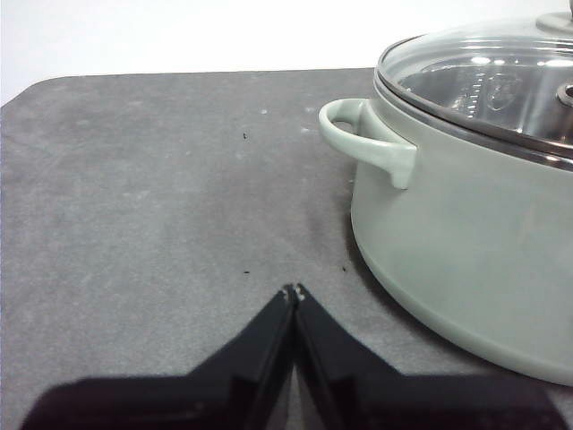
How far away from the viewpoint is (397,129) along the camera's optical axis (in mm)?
213

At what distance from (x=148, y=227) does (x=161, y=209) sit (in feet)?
0.10

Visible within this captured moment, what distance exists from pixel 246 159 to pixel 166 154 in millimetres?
93

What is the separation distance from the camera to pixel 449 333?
0.758 feet

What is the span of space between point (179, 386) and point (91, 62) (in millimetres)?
783

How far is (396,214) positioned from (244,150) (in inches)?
10.90

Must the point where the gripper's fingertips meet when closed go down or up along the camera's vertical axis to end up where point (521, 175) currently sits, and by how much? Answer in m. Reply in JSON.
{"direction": "up", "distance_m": 0.043}

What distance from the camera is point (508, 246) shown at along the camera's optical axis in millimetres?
183

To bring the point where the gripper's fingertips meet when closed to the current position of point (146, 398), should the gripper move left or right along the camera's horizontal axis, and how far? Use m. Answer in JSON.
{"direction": "left", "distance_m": 0.019}

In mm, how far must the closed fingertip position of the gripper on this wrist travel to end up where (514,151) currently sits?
109

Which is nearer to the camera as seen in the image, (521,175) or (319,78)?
(521,175)

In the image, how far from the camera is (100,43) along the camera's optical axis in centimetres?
69.0

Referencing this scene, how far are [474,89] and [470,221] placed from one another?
0.570 feet

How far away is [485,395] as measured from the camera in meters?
0.05

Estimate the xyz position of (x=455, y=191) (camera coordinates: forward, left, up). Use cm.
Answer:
(19.1, -7.6, 1.1)

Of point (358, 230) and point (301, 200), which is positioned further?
point (301, 200)

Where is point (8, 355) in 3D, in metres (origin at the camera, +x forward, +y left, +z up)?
(0.243, 0.171, -0.084)

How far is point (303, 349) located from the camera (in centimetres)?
9.9

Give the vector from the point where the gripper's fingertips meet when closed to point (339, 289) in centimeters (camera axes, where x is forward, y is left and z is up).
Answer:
(15.6, -3.3, -2.6)

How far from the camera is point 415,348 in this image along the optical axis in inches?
9.77

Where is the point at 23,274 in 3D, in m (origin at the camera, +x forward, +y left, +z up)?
(0.300, 0.198, -0.043)

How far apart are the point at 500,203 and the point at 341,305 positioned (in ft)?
0.43

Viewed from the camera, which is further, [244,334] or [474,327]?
[474,327]

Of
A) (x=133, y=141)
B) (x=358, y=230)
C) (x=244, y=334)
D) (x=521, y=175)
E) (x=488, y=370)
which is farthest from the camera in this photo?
(x=133, y=141)

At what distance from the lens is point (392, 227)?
0.768 ft

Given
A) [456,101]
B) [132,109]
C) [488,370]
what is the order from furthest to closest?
[132,109] → [456,101] → [488,370]

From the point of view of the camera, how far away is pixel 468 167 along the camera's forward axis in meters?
0.18
